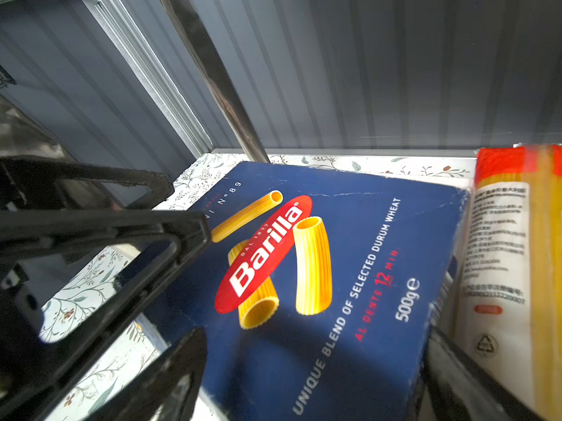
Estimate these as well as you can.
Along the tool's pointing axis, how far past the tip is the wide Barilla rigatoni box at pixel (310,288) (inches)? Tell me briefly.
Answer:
The wide Barilla rigatoni box is 1.0 in ahead.
